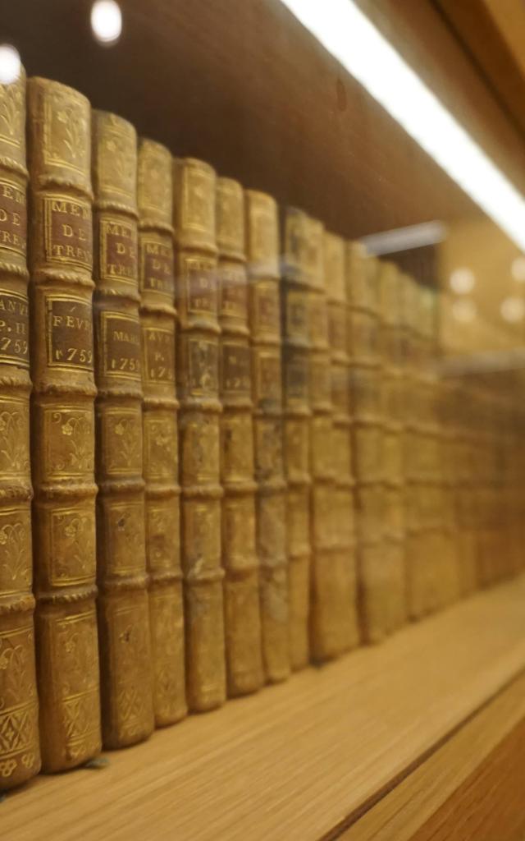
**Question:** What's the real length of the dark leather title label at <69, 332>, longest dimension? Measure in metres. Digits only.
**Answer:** 0.018

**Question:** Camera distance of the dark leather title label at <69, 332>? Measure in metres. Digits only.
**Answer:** 0.309

